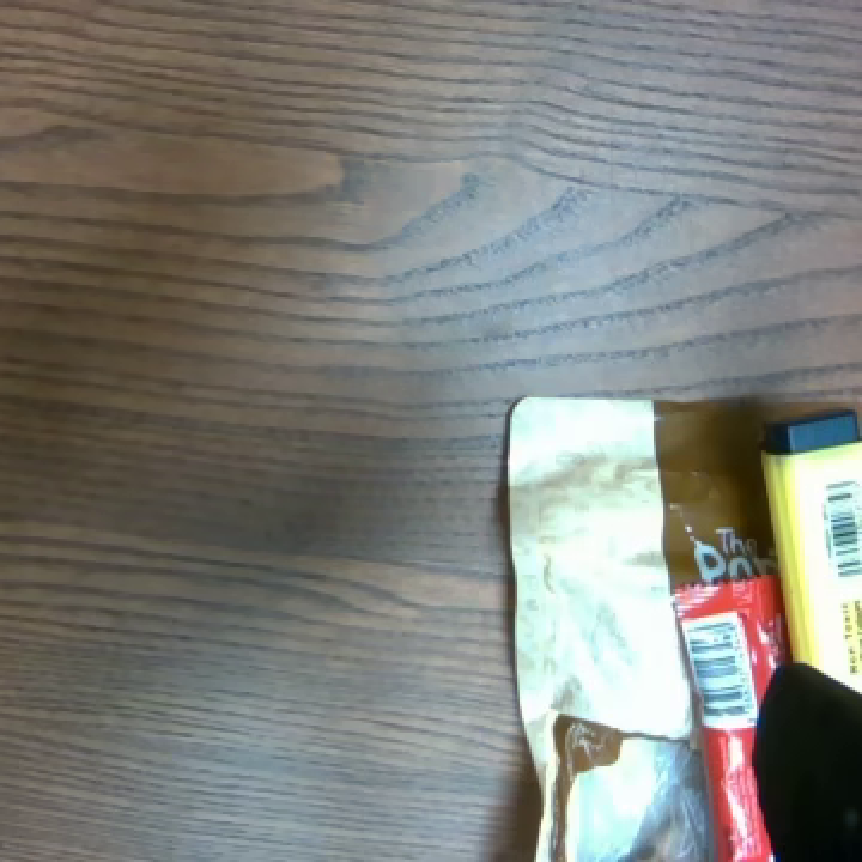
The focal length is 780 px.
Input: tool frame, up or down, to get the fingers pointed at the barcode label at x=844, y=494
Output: Move the gripper down.
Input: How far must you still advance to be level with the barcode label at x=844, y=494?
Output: That'd be 4.1 inches.
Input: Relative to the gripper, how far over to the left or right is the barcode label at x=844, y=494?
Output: Something like 5.4 inches to the right.
